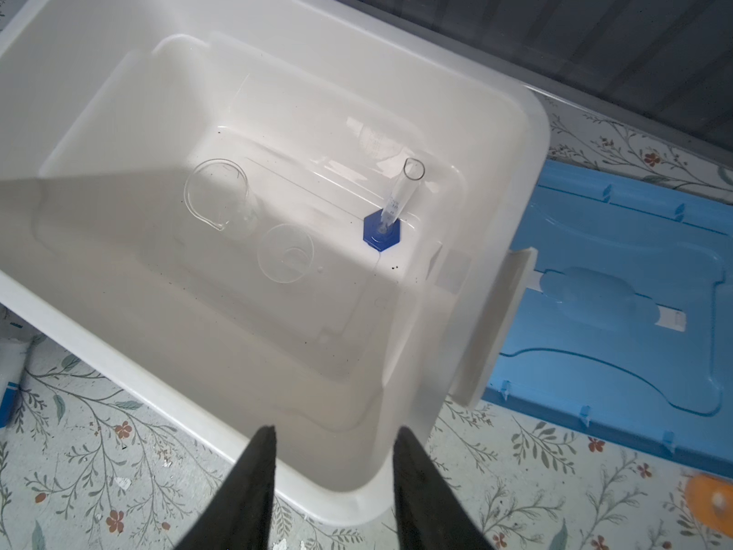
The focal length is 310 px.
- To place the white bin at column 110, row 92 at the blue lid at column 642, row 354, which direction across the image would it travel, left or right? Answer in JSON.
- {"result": "right"}
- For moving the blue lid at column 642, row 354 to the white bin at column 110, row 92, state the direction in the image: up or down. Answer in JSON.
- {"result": "up"}
